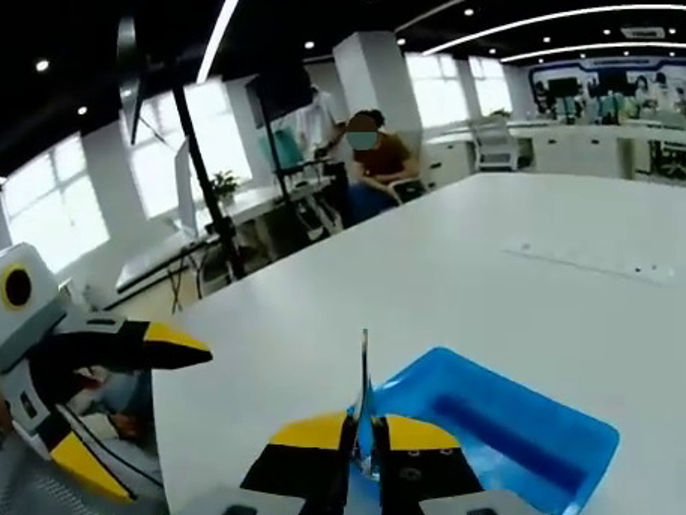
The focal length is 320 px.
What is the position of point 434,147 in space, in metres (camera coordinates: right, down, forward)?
(0.967, -1.179, 3.149)

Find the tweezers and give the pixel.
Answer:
(364, 380)

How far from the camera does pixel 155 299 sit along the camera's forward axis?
3.172 meters

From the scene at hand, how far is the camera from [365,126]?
1975 millimetres

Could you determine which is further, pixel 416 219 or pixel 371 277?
pixel 416 219

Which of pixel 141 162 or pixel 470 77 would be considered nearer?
pixel 141 162

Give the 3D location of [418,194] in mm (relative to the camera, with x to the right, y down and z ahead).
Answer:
(533, -453, 2192)

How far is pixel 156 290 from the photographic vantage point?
3522 mm

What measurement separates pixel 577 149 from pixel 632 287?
2.321m

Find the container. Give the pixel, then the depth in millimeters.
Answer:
(524, 440), 174 millimeters

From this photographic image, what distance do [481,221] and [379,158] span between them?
1614 millimetres

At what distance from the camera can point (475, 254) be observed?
49.3 centimetres

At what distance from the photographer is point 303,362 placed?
14.26 inches

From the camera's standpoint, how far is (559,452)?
0.146 metres

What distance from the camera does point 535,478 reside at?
0.147 metres

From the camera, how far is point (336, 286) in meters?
0.535

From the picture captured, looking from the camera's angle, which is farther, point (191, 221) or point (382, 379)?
point (191, 221)

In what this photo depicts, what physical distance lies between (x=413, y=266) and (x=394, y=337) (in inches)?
7.29

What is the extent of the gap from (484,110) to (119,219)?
6363 mm
